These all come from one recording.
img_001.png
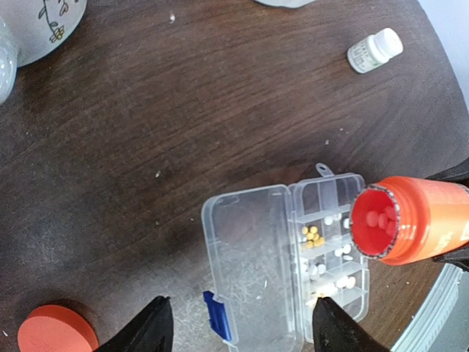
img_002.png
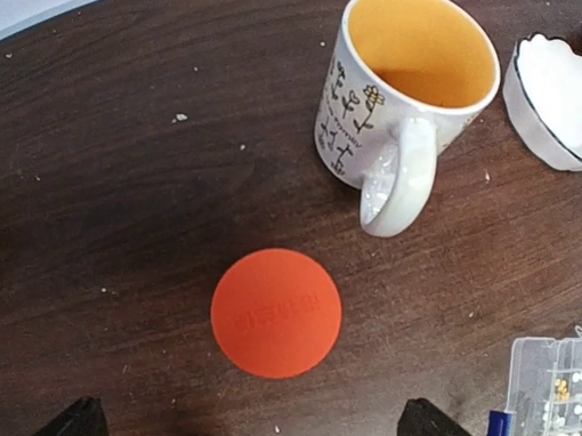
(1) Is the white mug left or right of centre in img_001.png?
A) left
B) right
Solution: A)
